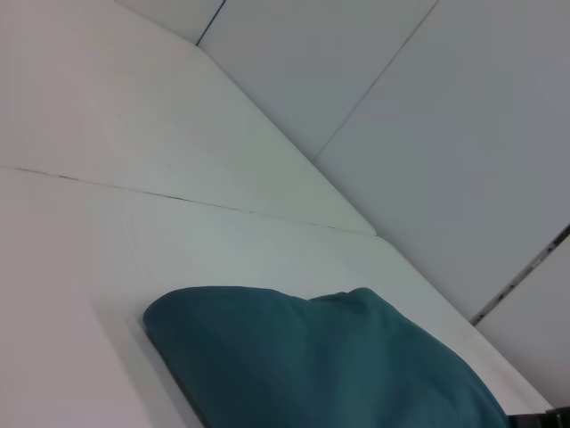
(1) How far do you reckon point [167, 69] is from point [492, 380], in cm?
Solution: Just about 63.7 cm.
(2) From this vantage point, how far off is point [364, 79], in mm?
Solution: Point [364, 79] sits about 951 mm away.
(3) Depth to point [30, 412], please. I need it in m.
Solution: I'd say 0.231 m.
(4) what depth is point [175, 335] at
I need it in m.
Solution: That's 0.315 m.
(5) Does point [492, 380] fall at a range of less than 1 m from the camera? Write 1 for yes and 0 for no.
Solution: 1
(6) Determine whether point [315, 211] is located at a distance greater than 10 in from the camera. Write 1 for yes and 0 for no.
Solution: 1
